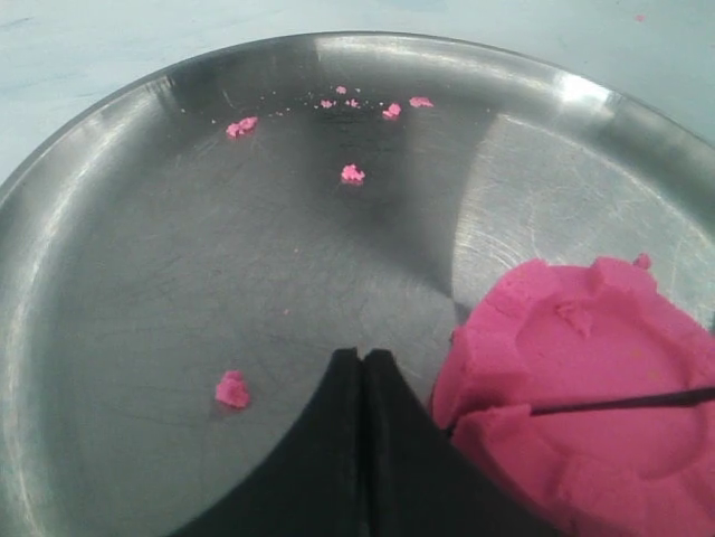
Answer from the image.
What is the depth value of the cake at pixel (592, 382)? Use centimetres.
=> The cake at pixel (592, 382) sits about 12.0 centimetres away.
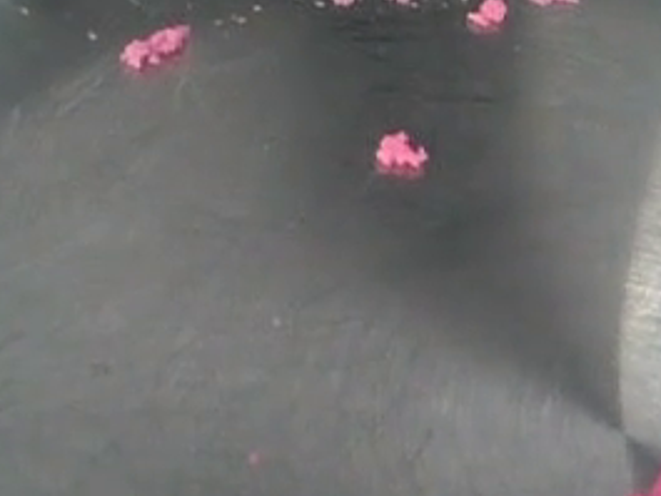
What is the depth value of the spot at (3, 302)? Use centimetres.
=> The spot at (3, 302) sits about 17.0 centimetres away.
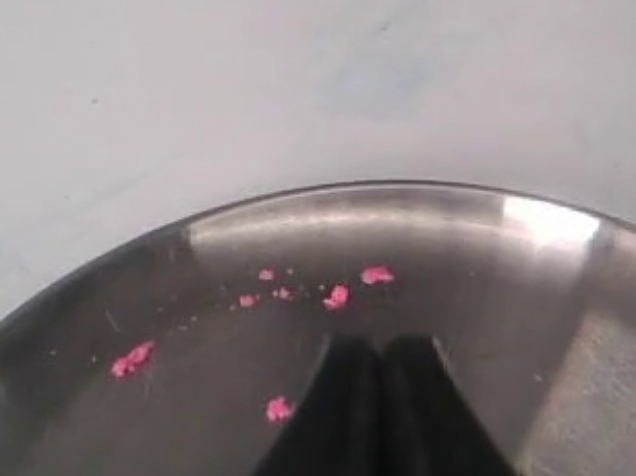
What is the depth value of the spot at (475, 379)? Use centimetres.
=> The spot at (475, 379) sits about 28.7 centimetres away.
